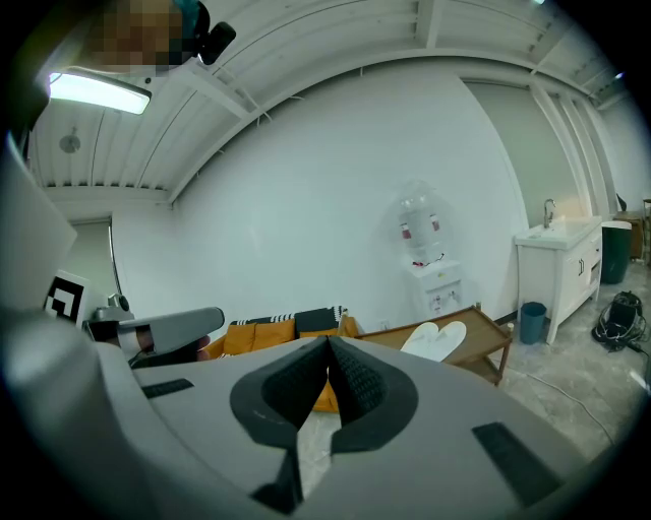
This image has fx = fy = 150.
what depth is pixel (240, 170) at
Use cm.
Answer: 143.1 centimetres.
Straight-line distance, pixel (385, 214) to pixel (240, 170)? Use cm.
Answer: Around 160.1 centimetres, point to point.
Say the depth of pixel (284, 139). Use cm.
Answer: About 124.4 centimetres.
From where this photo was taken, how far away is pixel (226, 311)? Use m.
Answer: The camera is 1.793 metres from pixel (226, 311).
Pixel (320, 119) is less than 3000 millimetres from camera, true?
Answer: Yes
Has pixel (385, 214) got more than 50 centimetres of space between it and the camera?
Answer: Yes
